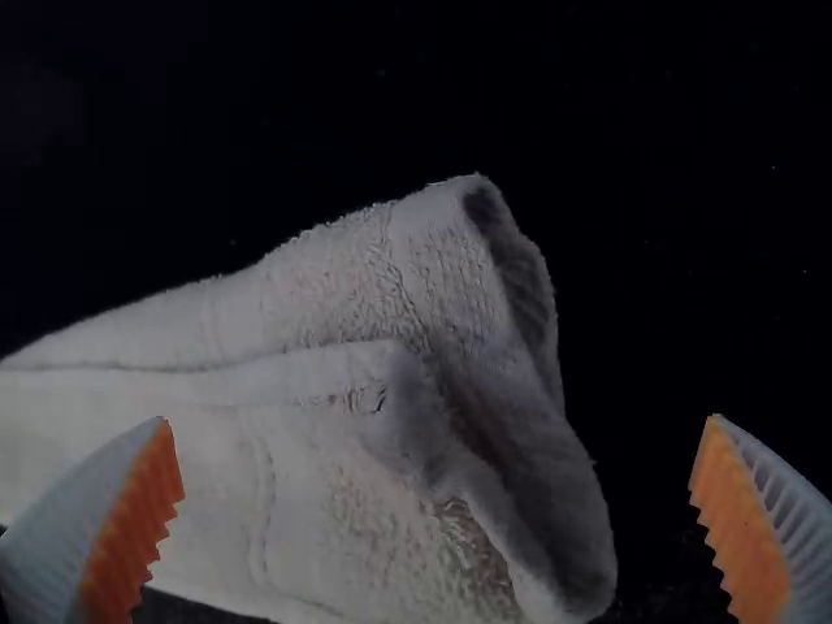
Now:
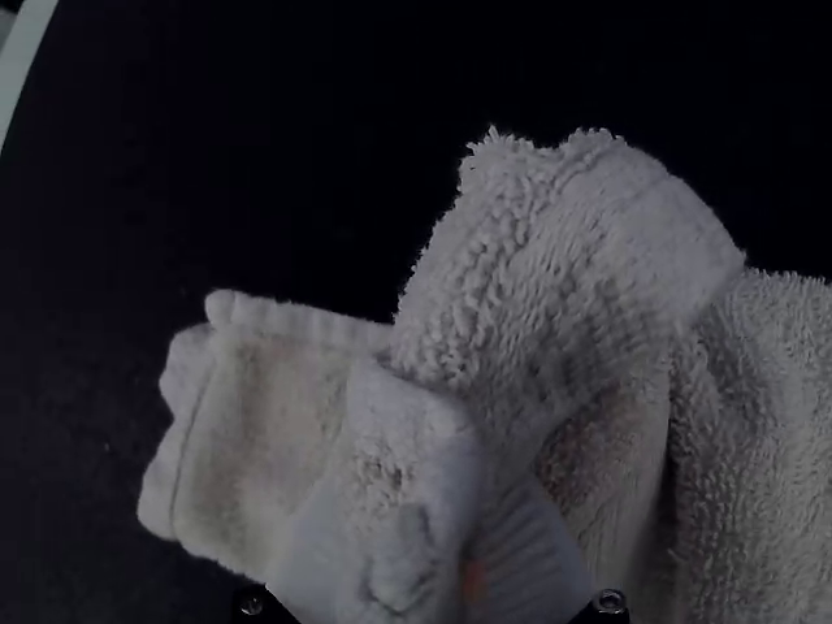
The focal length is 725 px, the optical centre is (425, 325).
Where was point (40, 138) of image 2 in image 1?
out of view
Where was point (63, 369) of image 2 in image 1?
out of view
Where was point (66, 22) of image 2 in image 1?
out of view
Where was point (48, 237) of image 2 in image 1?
out of view
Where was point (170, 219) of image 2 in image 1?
out of view
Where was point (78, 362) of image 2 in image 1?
out of view
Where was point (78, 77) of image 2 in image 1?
out of view
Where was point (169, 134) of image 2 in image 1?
out of view
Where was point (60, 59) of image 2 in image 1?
out of view
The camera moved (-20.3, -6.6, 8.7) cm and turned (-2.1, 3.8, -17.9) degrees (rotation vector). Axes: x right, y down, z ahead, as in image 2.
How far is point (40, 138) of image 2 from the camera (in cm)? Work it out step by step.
Match in image 1: out of view, so can't triangulate
Estimated depth ≈ 42.0 cm
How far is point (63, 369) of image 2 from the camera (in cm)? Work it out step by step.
Match in image 1: out of view, so can't triangulate
Estimated depth ≈ 33.8 cm
